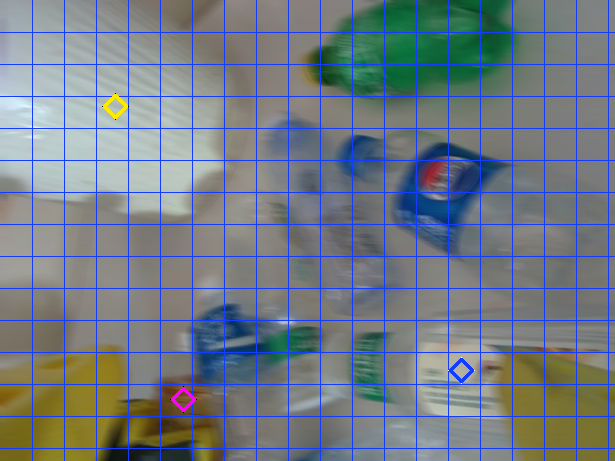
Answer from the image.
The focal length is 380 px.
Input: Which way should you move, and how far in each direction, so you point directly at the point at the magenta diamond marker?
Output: Slide 4.1 in to the left and 7.5 in down.
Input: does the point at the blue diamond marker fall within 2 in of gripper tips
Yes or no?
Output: No.
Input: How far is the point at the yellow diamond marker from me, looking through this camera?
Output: I'd say 12.7 in.
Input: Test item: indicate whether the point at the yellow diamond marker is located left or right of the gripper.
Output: Pretty sure it's left.
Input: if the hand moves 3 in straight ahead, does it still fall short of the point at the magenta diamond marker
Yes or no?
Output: Yes.
